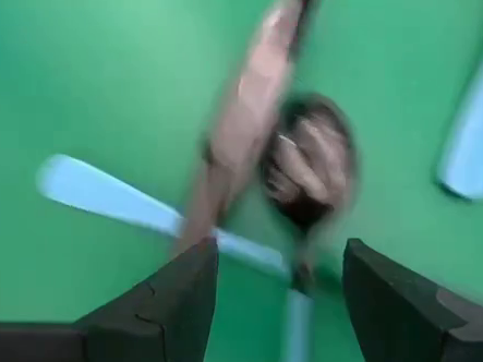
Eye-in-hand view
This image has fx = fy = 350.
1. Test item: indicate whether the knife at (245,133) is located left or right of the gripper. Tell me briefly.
The knife at (245,133) is positioned to the gripper's left.
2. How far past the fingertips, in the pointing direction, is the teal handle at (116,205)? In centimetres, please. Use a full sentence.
Along the tool axis, the teal handle at (116,205) sits beyond the tool tip by 2.6 cm.
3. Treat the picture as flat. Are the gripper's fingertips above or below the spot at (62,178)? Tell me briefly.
In the picture, the gripper's fingertips are below the spot at (62,178).
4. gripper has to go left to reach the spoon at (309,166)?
no
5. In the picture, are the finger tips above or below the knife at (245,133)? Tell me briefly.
In the picture, the finger tips are below the knife at (245,133).
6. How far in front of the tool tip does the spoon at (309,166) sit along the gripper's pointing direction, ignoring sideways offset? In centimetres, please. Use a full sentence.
The forward offset of the spoon at (309,166) from the gripper's fingertips along the approach axis is 2.5 cm.
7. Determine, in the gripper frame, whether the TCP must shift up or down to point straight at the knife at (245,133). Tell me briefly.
The gripper should go up.
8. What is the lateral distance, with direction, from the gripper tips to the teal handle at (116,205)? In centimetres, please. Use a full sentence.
The left/right gap between the gripper fingers and the teal handle at (116,205) measures 5.9 cm left.
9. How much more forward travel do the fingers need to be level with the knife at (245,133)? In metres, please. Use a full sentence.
Along where the gripper points, the separation between its tips and the knife at (245,133) is 0.026 m.
